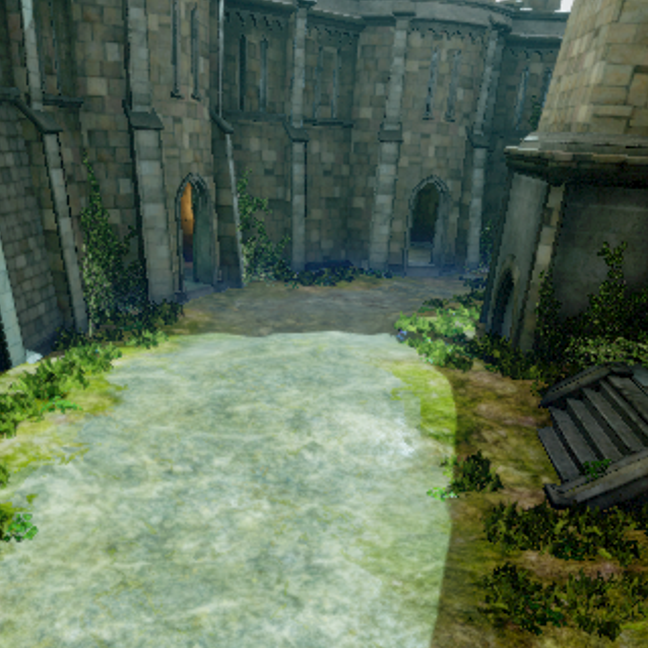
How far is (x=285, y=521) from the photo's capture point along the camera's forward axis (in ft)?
31.0

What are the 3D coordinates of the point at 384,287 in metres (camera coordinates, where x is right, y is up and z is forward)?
(2.37, 1.18, 26.62)

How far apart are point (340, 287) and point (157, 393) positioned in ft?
45.4

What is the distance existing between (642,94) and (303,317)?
10.6 m

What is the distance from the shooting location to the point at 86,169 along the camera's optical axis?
2032 cm

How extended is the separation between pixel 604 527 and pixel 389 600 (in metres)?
3.85

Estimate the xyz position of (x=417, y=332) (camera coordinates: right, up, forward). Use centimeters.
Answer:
(274, -41, 1965)

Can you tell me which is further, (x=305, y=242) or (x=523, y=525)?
(x=305, y=242)

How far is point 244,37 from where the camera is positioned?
1015 inches

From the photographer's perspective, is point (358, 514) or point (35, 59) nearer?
point (358, 514)

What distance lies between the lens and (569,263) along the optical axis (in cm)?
1572

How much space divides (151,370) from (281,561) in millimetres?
7175

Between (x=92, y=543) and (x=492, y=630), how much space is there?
17.6ft

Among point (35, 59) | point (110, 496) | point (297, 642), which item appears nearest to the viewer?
point (297, 642)

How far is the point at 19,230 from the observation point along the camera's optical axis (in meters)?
16.1

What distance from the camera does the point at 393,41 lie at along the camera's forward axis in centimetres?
2886

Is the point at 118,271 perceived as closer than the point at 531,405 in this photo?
No

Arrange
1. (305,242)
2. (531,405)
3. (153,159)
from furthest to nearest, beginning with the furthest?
1. (305,242)
2. (153,159)
3. (531,405)

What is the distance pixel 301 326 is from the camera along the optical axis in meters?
20.0

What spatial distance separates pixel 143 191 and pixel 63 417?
10624 mm

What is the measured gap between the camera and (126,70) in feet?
66.8

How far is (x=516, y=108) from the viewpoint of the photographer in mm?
34898

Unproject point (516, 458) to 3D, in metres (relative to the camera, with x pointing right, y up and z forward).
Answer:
(3.64, -2.60, 12.14)
